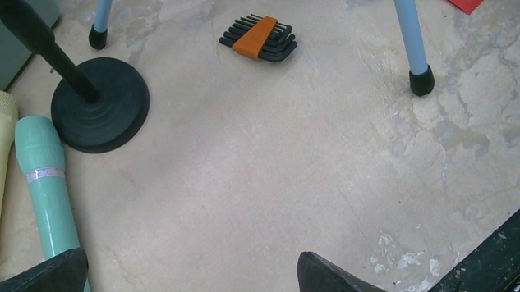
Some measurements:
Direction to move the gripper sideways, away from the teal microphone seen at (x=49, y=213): right.
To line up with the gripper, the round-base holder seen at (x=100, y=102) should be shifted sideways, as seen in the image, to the right.
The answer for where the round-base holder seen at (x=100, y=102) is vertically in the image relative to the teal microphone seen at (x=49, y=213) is up.
